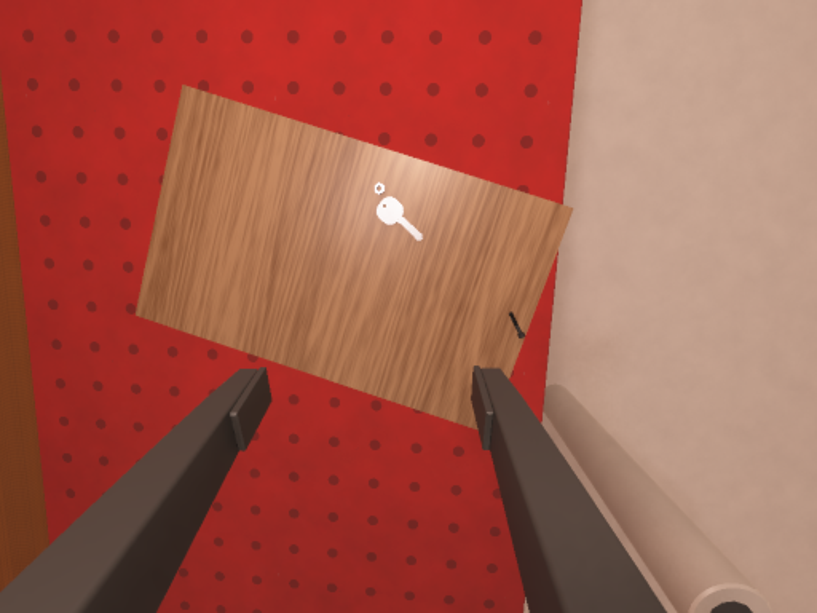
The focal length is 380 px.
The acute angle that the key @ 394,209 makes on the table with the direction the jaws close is 42°.
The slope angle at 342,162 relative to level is 0°.
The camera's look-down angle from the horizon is 81°.
